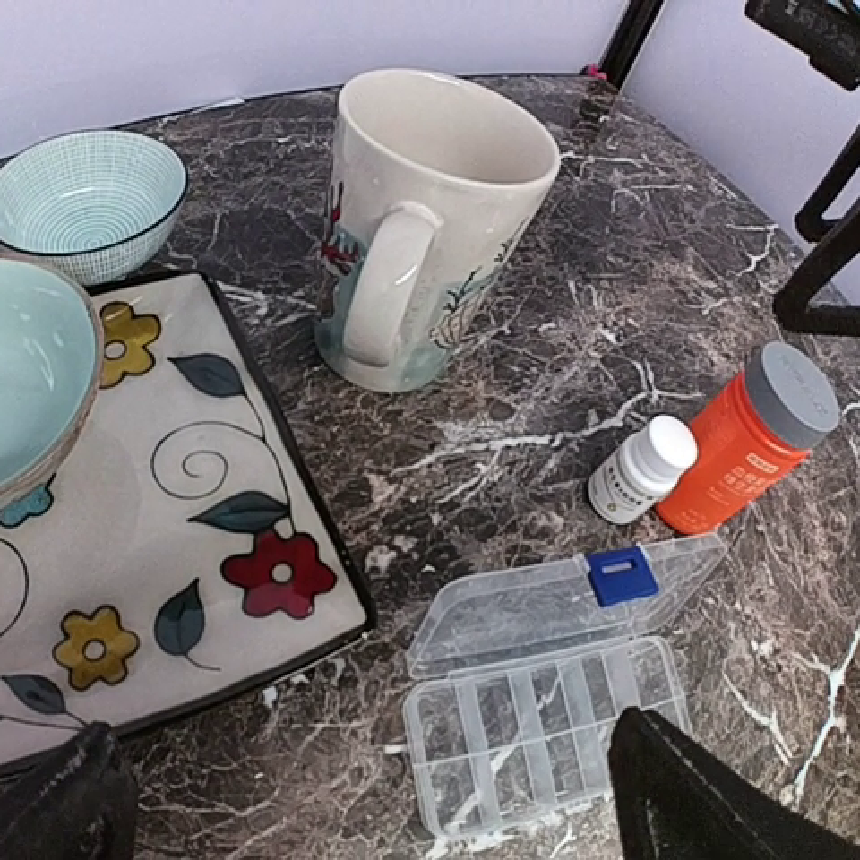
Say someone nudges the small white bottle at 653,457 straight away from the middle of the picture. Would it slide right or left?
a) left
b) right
b) right
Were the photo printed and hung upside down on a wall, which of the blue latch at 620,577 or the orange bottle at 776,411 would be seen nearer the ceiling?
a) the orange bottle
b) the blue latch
b) the blue latch
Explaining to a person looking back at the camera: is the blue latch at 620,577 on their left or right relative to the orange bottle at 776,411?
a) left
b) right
b) right
